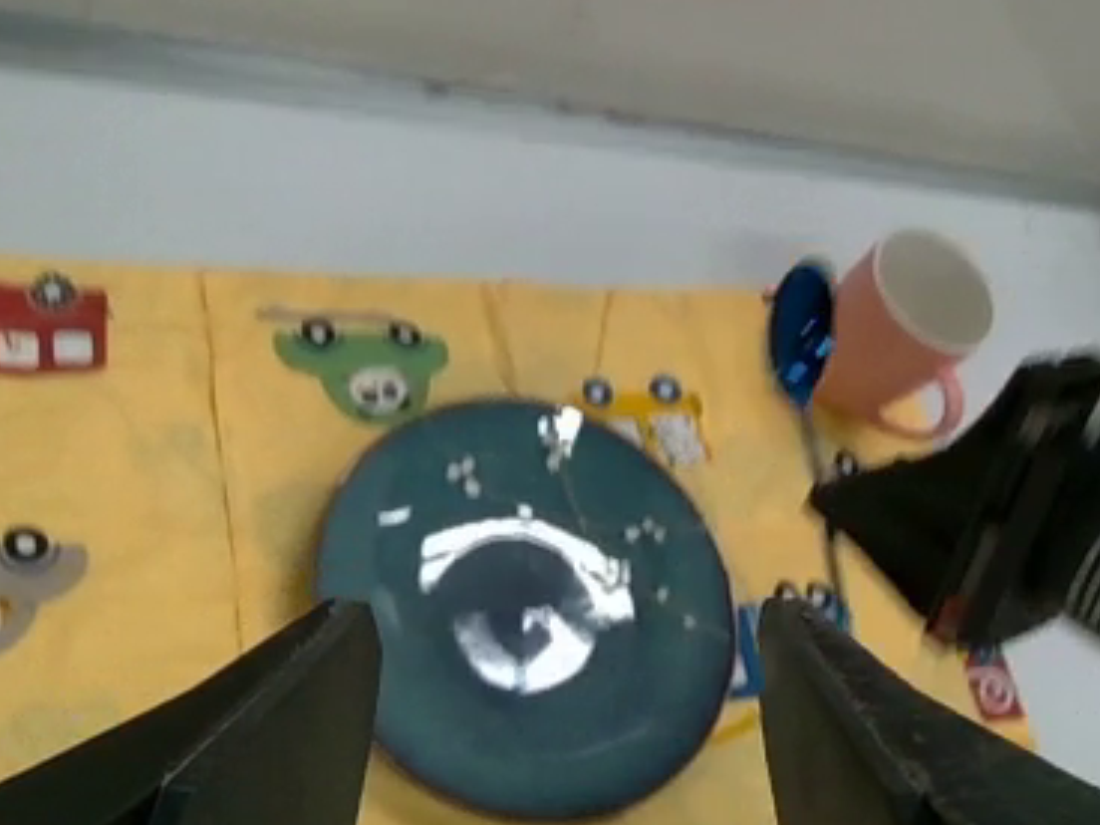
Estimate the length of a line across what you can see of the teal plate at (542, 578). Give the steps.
True span ≈ 21.0 cm
Edges: (452, 407), (613, 810)
Span in pixels = √((613 − 452)² + (810 − 407)²) = 434 px
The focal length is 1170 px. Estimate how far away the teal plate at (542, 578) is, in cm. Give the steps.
Distance = focal length × true span ÷ span in pixels = 1170 × 21.0 ÷ 434 = 56.6 cm
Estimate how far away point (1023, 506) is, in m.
0.35
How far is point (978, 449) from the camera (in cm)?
38.1
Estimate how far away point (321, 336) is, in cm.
59.7
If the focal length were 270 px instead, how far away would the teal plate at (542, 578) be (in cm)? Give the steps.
Distance = focal length × true span ÷ span in pixels = 270 × 21.0 ÷ 434 = 13.1 cm
